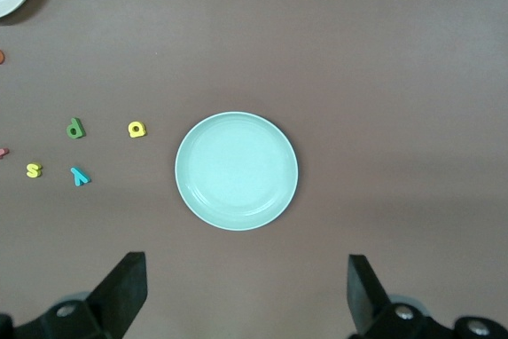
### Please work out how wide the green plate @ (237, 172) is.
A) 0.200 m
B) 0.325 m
A)

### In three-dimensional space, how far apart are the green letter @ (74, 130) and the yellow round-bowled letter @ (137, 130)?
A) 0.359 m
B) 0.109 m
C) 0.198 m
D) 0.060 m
B)

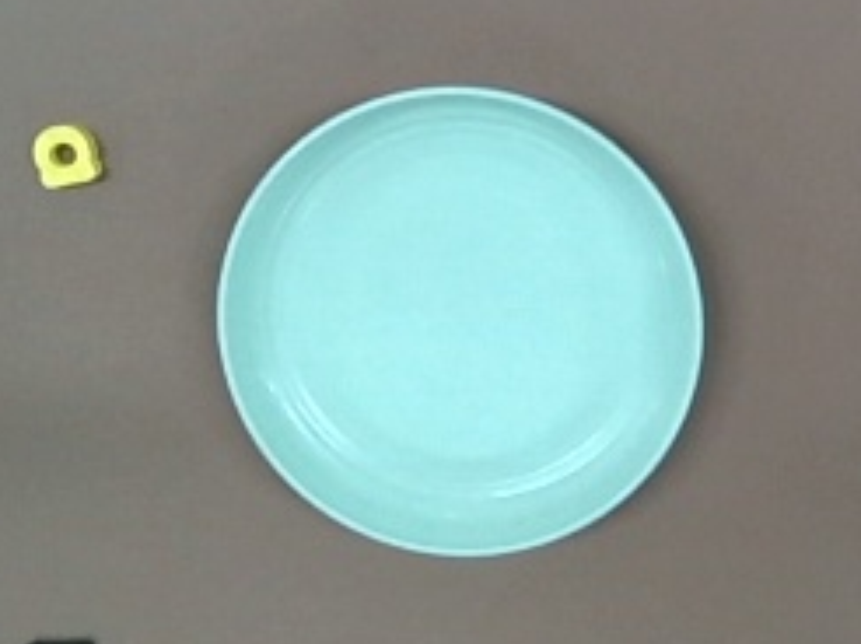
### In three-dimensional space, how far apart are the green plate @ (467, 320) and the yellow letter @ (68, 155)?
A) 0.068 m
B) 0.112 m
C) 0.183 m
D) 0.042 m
C)

